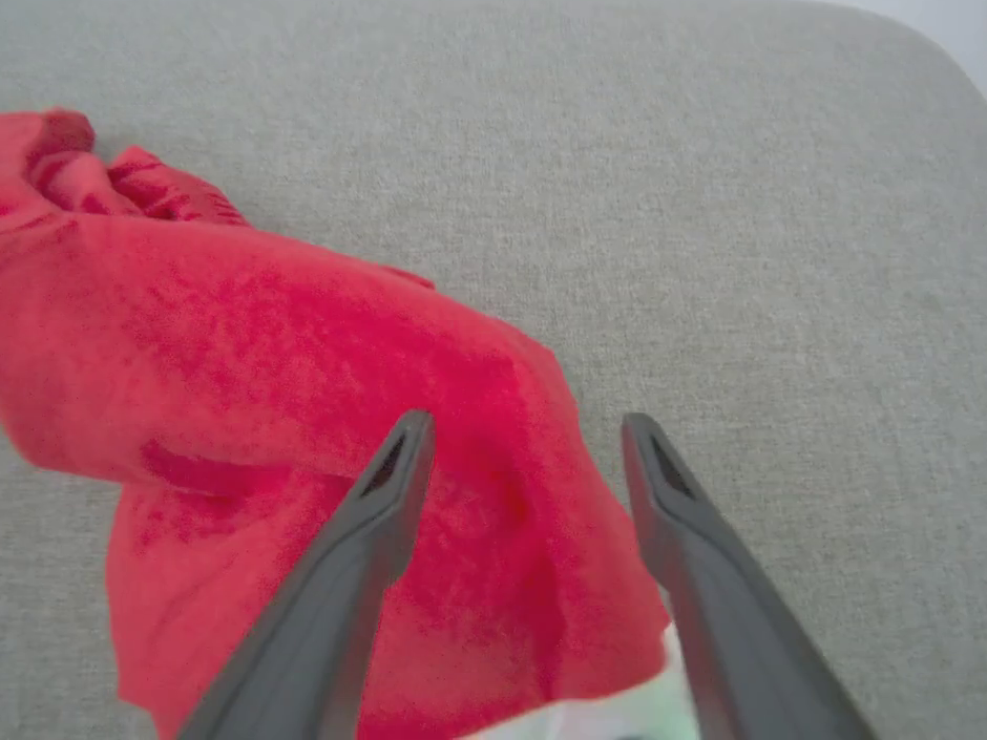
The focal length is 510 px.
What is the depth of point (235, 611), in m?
0.119
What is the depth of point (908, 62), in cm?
28.3
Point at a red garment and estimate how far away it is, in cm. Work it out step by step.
Location: (195, 358)
Edges: (120, 670), (322, 249)
Span in the image = √((322 − 120)² + (670 − 249)²) = 467 px
Real span ≈ 11.4 cm
Distance = focal length × real span ÷ span in the image = 510 × 11.4 ÷ 467 = 12.4 cm
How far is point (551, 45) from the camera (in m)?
0.256
